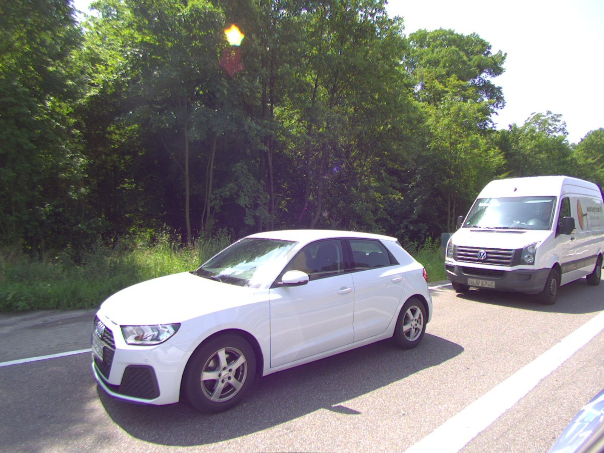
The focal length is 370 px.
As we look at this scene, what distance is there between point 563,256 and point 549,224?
0.68m

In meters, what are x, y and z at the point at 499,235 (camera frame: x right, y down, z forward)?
(3.93, 0.17, 7.52)

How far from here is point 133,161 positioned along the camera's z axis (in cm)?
1538

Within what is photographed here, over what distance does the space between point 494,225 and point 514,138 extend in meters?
37.0

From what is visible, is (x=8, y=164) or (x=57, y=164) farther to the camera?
(x=57, y=164)

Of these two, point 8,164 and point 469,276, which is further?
point 8,164

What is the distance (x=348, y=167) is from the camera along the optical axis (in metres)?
20.0

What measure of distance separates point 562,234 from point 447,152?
1067 inches

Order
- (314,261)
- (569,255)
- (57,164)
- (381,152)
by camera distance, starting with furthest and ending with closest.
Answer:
(381,152) > (57,164) > (569,255) > (314,261)

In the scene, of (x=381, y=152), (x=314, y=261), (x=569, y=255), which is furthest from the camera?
(x=381, y=152)

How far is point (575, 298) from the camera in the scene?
7635mm

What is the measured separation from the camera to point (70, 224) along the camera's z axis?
475 inches

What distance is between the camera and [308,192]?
2129cm

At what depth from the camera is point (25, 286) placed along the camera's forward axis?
6336 millimetres

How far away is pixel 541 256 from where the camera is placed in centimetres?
693

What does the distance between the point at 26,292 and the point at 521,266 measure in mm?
8741

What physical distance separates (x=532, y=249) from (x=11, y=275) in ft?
33.2

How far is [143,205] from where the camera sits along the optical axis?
15332 millimetres

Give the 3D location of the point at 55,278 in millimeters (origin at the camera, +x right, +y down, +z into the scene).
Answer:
(-5418, 1099, 8128)

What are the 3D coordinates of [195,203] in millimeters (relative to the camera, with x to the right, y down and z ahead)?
(-6472, -1331, 22678)

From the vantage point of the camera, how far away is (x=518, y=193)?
8.29 m

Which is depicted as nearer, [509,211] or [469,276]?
[469,276]

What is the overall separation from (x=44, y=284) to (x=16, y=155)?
414 centimetres
